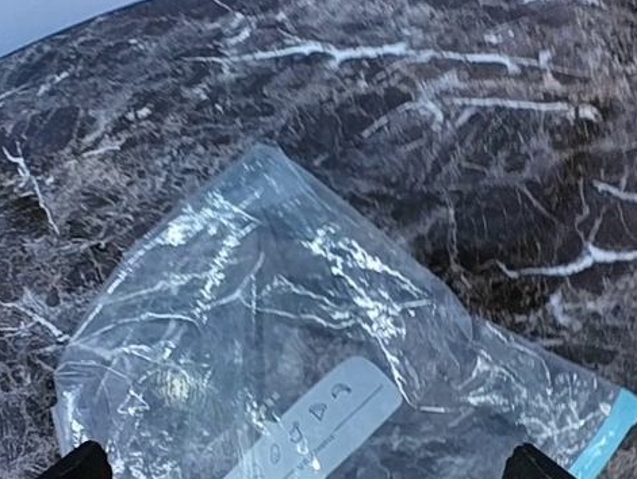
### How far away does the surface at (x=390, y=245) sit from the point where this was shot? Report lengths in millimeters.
271

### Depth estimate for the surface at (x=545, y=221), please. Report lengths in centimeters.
25.4

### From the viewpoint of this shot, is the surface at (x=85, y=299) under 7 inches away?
nope

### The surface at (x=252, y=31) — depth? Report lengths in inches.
14.7

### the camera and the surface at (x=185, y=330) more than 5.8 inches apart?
yep

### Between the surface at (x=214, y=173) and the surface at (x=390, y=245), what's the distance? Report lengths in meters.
0.136

